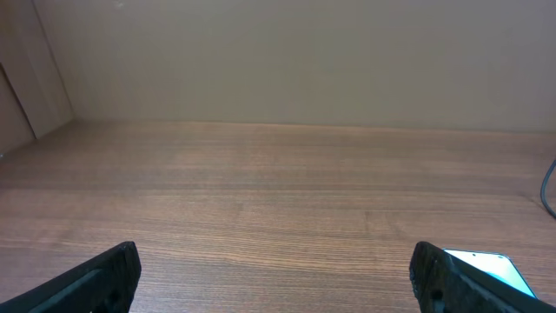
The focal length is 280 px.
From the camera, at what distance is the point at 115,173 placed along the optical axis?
18.21 inches

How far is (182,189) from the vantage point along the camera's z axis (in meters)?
0.422

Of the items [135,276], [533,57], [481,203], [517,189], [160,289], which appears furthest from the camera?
[533,57]

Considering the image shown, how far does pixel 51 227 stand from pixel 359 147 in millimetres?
490

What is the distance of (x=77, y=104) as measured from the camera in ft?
2.178

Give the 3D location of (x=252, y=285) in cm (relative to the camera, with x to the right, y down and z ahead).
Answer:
(-2.6, 12.8, 28.1)

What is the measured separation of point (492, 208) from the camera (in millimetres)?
380

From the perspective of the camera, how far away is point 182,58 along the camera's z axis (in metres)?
0.587

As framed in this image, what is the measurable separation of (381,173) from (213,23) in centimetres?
42.2

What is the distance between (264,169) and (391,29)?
35.3 cm

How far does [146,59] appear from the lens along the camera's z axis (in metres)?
0.596

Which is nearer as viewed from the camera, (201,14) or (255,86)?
(201,14)

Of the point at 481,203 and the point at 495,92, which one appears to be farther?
the point at 495,92

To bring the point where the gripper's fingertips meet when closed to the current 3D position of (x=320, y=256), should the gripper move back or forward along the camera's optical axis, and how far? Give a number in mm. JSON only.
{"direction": "forward", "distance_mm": 217}

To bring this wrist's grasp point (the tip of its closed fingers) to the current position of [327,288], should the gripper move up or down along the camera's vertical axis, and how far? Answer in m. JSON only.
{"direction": "down", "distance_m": 0.096}

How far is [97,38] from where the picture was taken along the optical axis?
0.582 meters

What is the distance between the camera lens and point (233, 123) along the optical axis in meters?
0.640

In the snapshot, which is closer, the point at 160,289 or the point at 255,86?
the point at 160,289

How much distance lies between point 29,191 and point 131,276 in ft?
1.529

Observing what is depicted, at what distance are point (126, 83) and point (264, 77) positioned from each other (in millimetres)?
314

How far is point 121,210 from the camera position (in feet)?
1.251

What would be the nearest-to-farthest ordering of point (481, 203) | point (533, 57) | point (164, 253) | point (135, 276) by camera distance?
point (135, 276), point (164, 253), point (481, 203), point (533, 57)

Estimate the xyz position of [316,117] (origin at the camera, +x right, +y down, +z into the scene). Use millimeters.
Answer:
(84, -88, 626)

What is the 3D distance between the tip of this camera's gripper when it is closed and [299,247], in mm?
240

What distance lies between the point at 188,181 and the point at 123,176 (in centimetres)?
11.1

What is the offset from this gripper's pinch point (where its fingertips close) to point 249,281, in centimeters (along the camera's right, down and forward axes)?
(-2.8, 9.2, 19.0)

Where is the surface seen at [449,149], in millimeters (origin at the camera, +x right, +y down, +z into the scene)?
(322, -14, 526)
